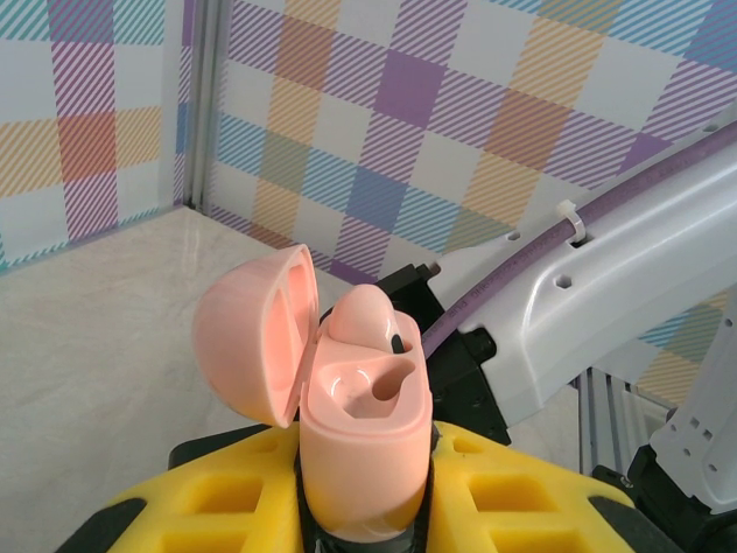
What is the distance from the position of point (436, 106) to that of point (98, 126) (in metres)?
0.47

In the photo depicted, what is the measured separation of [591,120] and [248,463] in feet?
2.13

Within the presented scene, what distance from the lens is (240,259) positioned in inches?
28.01

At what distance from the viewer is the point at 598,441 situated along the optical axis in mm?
579

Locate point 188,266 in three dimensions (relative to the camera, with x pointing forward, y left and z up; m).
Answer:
(0.659, 0.262, 0.014)

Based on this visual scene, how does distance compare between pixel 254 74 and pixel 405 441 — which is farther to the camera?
pixel 254 74

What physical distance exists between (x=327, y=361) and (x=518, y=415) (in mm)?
126

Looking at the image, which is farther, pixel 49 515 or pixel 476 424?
pixel 49 515

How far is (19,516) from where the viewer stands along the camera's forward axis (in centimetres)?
33.5

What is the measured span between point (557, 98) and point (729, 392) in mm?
427

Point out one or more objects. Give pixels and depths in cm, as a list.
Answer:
- pink charging case (363,427): 6.6 cm

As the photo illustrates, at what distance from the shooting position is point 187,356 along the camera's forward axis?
513mm

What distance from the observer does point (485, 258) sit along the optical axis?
0.19 m

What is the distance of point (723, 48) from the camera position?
0.52 m

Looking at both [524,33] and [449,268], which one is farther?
[524,33]

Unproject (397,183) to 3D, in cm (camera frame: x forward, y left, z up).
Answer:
(72.6, -4.5, 14.7)

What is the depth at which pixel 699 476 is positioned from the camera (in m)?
0.34

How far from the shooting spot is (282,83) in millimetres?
731
